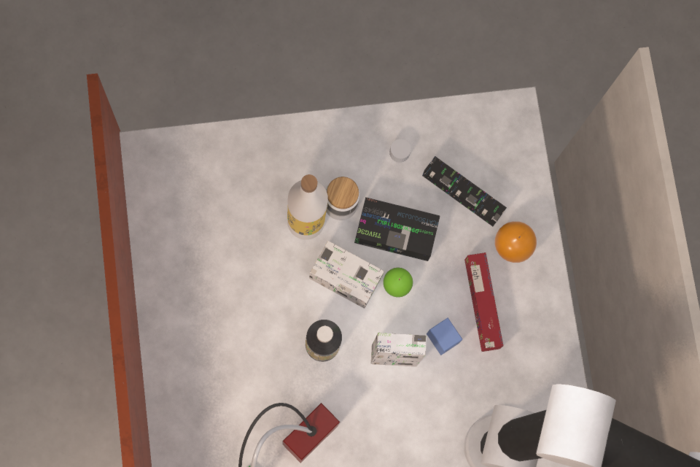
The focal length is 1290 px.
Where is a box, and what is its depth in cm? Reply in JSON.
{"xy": [345, 274], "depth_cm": 253.4}
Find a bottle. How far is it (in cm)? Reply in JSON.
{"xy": [323, 340], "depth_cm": 242.1}
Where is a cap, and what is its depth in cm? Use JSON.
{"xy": [399, 150], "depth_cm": 263.3}
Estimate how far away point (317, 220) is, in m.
2.467
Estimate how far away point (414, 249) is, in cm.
256.3
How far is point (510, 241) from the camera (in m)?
2.554
